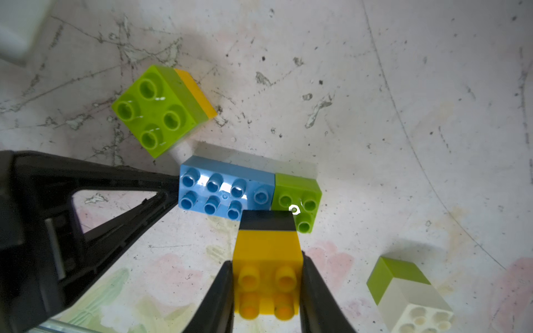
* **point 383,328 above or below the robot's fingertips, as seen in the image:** below
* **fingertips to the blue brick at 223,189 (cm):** 5.4
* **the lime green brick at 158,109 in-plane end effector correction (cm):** 5.3 left and 6.9 up
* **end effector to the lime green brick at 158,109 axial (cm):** 3.1
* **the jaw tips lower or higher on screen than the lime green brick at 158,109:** lower
